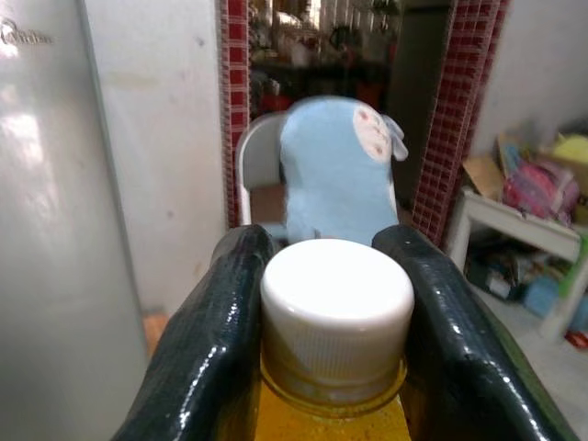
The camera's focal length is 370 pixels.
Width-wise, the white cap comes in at 2.5cm.
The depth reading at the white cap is 6.3cm.
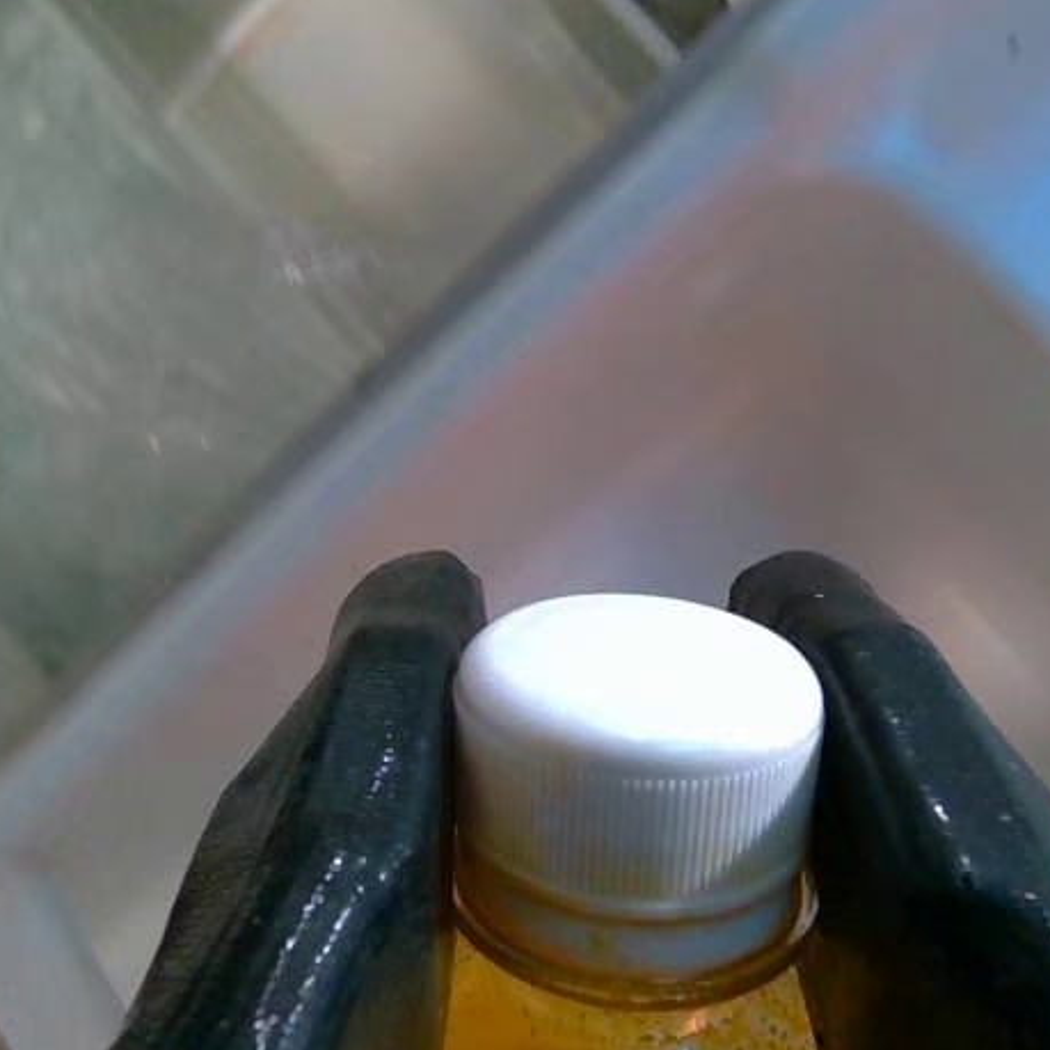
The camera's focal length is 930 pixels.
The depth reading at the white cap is 6.4cm.
